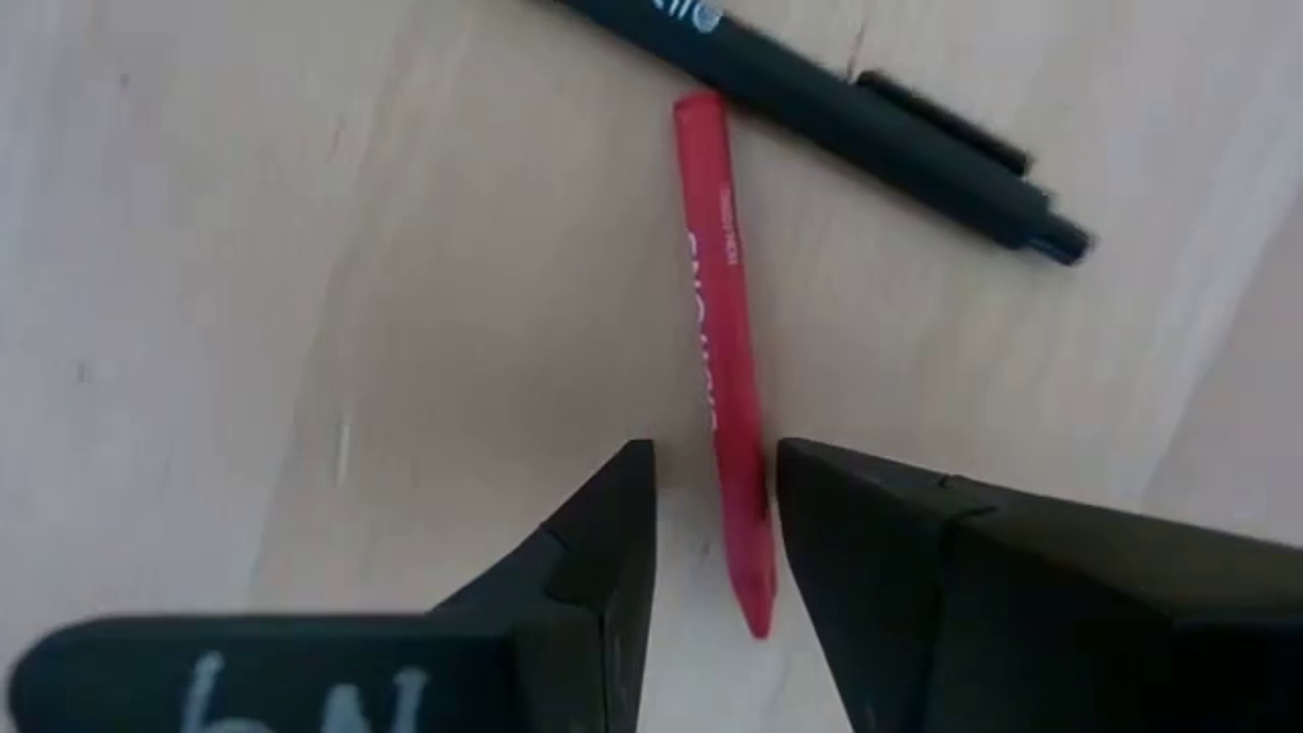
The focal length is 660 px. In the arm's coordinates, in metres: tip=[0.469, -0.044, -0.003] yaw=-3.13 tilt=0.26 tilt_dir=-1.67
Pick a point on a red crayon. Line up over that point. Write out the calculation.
Red crayon: at (721, 349)
Spot straight below the gripper: (712, 474)
Gap right in the image: about 0.000 m
Gap up in the image: about 0.021 m
Image right, in the arm's axes = (cos(yaw), sin(yaw)) = (cos(-3.13), sin(-3.13)) = (-1.000, -0.012)
Image up, in the arm's axes = (-sin(yaw), cos(yaw)) = (0.012, -1.000)
Move = gap right * image right + gap up * image up = 0.000 * (-1.000, -0.012) + 0.021 * (0.012, -1.000) = (0.000, -0.021) m
Goal = tip + move = (0.469, -0.044) + (0.000, -0.021) = (0.469, -0.065) m
Length of the move = sqrt(0.000^2 + (-0.021)^2) = 0.021 m
Lined up already (within 0.02 m)? 0.021 >= 0.02, so no
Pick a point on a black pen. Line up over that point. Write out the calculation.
Black pen: at (817, 92)
Spot straight below the gripper: (712, 474)
Gap right in the image: about 0.015 m
Gap up in the image: about 0.059 m
Image right, in the arm's axes = (cos(yaw), sin(yaw)) = (cos(-3.13), sin(-3.13)) = (-1.000, -0.012)
Image up, in the arm's axes = (-sin(yaw), cos(yaw)) = (0.012, -1.000)
Move = gap right * image right + gap up * image up = 0.015 * (-1.000, -0.012) + 0.059 * (0.012, -1.000) = (-0.014, -0.059) m
Goal = tip + move = (0.469, -0.044) + (-0.014, -0.059) = (0.455, -0.103) m
Length of the move = sqrt((-0.014)^2 + (-0.059)^2) = 0.061 m
Lined up already (within 0.02 m)? 0.061 >= 0.02, so no
